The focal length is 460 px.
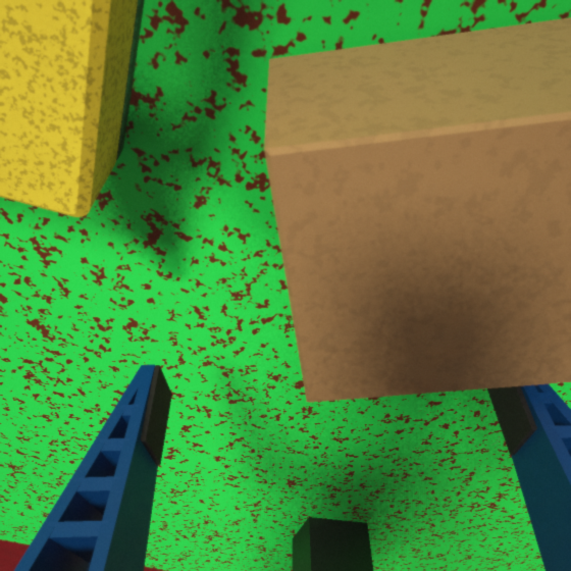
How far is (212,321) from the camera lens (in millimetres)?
157

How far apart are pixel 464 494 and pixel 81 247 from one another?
23.2 centimetres

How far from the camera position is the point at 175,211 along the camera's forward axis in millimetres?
127

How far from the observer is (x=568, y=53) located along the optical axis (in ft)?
0.266

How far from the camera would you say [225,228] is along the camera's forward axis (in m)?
0.131

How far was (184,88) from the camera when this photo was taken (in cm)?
10.5

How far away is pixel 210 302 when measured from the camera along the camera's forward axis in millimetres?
151

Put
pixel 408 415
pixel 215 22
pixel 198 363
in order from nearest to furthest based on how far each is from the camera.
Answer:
1. pixel 215 22
2. pixel 198 363
3. pixel 408 415

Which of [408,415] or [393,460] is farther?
[393,460]

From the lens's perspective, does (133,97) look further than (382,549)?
No

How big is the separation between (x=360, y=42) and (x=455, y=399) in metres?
0.145

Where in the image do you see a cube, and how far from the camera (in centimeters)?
[331,546], 26.2 centimeters

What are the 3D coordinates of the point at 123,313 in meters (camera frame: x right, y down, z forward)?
(-0.054, 0.009, 0.154)

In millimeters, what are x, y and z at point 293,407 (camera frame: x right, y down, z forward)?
(3, 51, 193)

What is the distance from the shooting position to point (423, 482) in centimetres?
24.2

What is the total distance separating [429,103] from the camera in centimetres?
7.3

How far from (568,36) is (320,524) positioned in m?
0.263

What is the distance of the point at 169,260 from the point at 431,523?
241 mm
